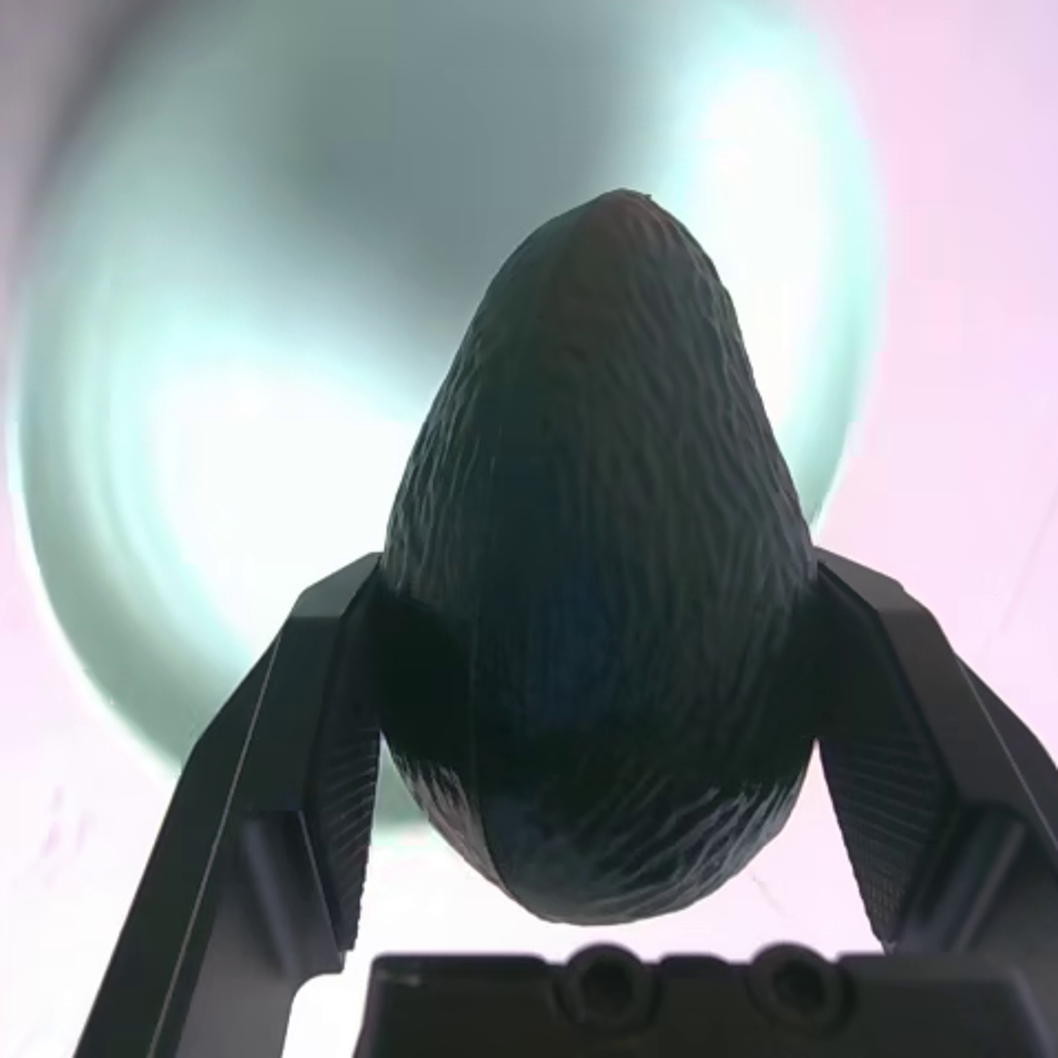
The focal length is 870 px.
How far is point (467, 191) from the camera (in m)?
0.16
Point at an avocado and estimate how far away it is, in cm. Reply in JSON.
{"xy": [595, 593], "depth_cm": 8.7}
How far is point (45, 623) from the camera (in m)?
0.17
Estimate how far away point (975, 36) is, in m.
0.20
